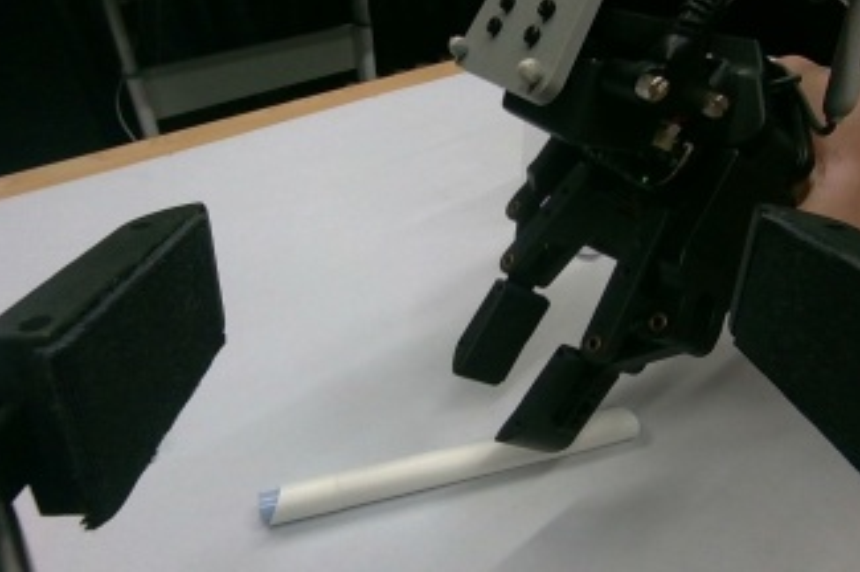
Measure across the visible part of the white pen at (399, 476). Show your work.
Actual size ≈ 14.6 cm
Edges: (259, 510), (635, 421)
Size in the image = √((635 - 259)² + (510 - 421)²) = 386 px
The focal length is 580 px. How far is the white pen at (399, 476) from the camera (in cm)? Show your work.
Depth = focal length · actual size / size in the image = 580 · 14.6 / 386 = 21.9 cm
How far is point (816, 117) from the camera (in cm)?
16.5
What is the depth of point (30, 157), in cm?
169.0
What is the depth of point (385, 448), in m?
0.233
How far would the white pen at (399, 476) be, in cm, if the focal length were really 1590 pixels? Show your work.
Depth = focal length · actual size / size in the image = 1590 · 14.6 / 386 = 60.1 cm
